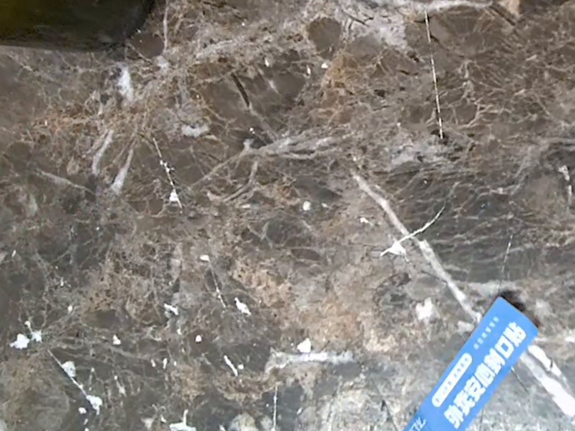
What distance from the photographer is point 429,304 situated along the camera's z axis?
24.1 cm

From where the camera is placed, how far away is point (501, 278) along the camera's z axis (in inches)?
8.70

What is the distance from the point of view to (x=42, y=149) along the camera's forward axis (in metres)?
0.36

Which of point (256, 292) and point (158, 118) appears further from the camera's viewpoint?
point (158, 118)

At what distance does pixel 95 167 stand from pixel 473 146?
0.661 ft

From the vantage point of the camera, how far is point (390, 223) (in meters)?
0.25

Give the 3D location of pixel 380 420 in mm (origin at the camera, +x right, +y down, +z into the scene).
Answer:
(42, 81, 262)

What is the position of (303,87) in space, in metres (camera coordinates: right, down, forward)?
(0.008, -0.052, 0.265)

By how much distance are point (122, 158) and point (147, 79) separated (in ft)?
0.13

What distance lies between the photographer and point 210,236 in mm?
305

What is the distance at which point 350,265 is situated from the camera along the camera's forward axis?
0.26m

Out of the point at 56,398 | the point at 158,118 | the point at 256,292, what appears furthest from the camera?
the point at 56,398

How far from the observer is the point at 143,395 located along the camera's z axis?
1.121 feet

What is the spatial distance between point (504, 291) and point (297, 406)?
0.11 metres

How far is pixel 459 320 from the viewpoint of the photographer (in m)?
0.23

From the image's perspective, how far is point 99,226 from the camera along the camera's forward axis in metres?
0.35

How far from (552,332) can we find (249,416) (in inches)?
5.92

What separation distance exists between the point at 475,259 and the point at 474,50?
78 mm

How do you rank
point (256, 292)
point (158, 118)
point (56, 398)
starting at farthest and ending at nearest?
point (56, 398), point (158, 118), point (256, 292)

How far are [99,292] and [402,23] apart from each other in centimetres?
20.6

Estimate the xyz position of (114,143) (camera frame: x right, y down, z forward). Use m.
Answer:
(-0.078, -0.036, 0.335)
